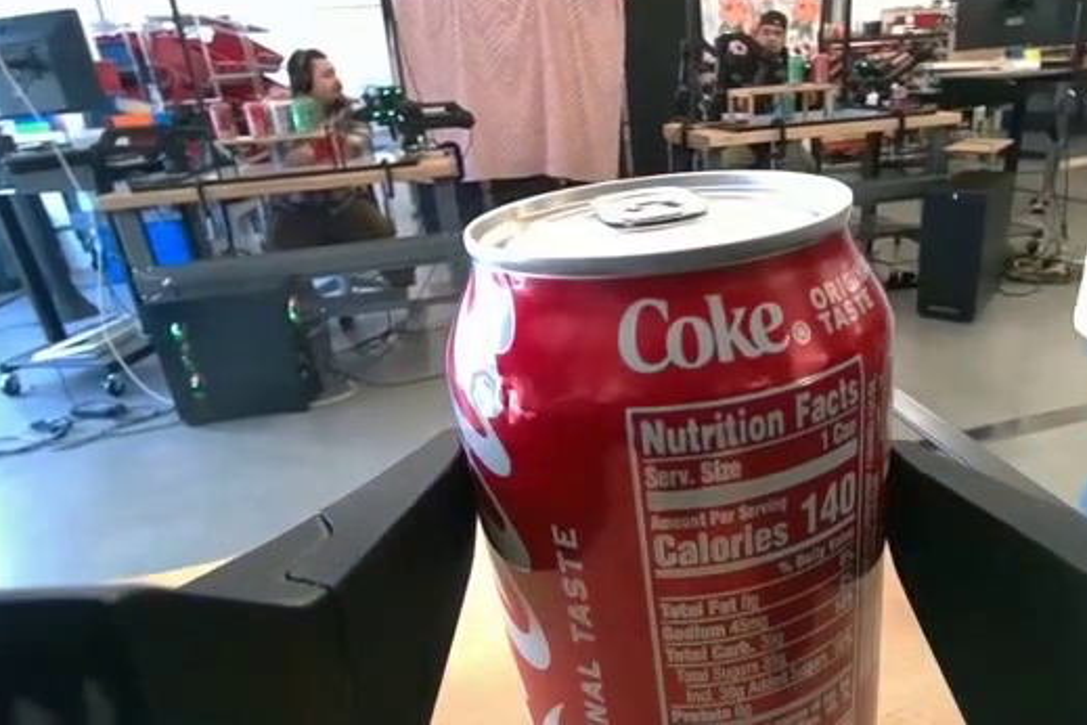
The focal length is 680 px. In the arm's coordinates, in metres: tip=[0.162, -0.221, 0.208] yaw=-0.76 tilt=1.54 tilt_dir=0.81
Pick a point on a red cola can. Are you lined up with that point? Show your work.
Red cola can: pixel (671, 369)
Spot straight below the gripper: (697, 462)
Gap right in the picture ≈ -0.004 m
Gap up in the picture ≈ -0.028 m (as if seen from straight overhead; perspective puts the point's pixel above the landing spot)
Picture right, in the arm's axes = (cos(yaw), sin(yaw)) = (cos(-0.76), sin(-0.76)) = (0.725, -0.689)
Picture up, in the arm's axes = (-sin(yaw), cos(yaw)) = (0.689, 0.725)
Move = gap right * picture right + gap up * picture up = -0.004 * (0.725, -0.689) + (-0.028) * (0.689, 0.725) = (-0.022, -0.018) m
Goal = tip + move = (0.162, -0.221) + (-0.022, -0.018) = (0.140, -0.239) m
Distance to move = sqrt((-0.022)^2 + (-0.018)^2) = 0.028 m
Lined up (within 0.02 m)? 0.028 >= 0.02, so no
